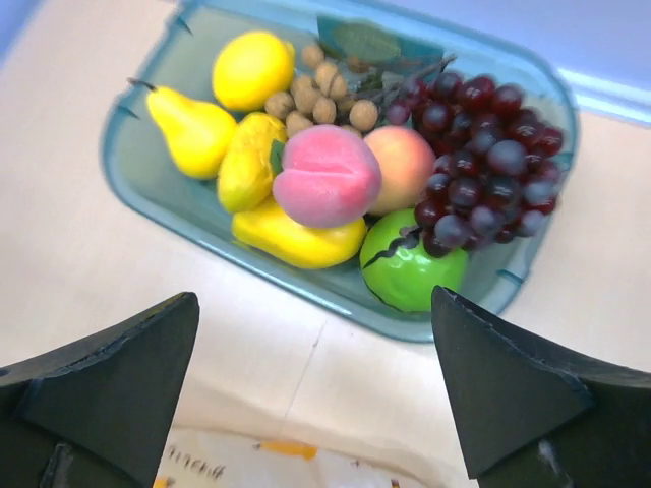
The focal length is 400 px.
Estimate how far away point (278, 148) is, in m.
0.322
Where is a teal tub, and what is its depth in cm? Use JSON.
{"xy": [153, 203], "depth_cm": 32.1}
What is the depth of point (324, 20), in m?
0.360
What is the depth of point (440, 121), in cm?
28.6
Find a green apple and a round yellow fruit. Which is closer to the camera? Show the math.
Green apple: pixel (407, 269), depth ~ 28.2 cm
Round yellow fruit: pixel (252, 69), depth ~ 36.9 cm
Comparison: 28.2 < 36.9
Answer: green apple
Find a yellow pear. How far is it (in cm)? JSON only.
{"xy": [188, 127], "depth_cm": 34.8}
